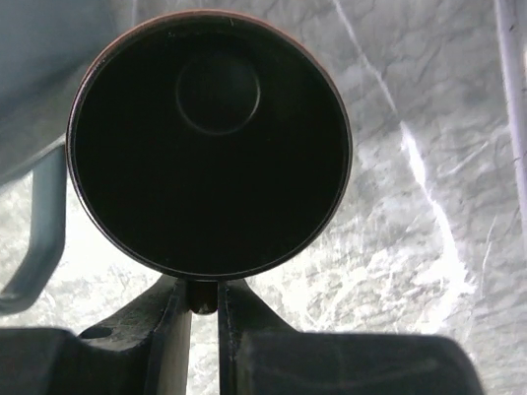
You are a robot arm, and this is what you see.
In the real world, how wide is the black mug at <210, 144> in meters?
0.068 m.
